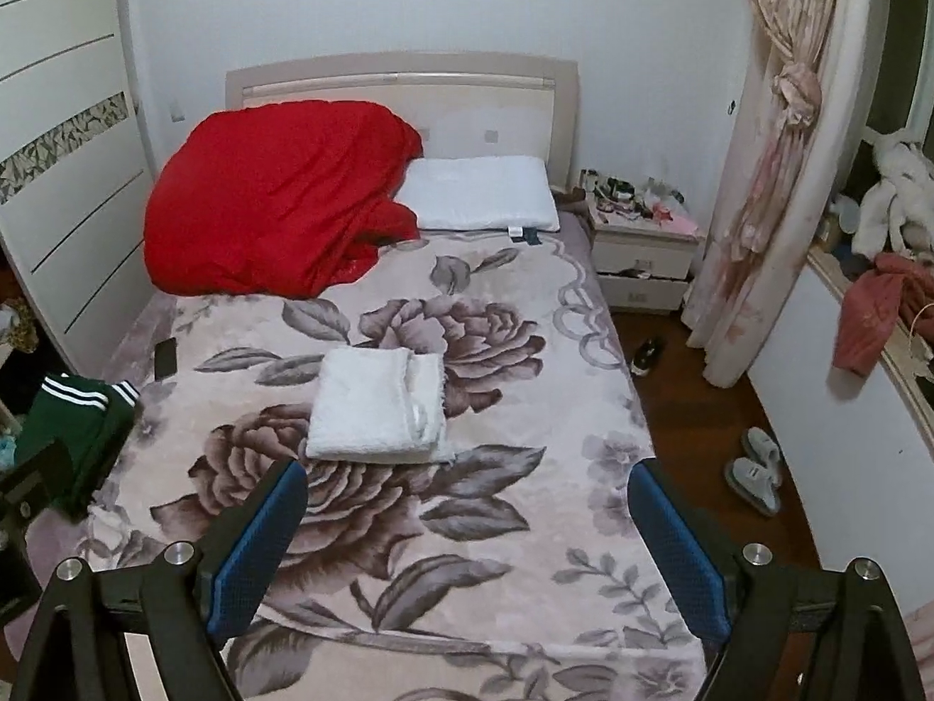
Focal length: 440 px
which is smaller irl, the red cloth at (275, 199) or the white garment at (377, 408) the white garment
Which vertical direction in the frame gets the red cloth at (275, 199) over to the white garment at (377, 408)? down
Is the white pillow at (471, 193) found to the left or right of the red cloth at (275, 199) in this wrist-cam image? right
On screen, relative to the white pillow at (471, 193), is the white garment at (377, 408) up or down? down
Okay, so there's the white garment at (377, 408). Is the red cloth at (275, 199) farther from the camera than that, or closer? farther
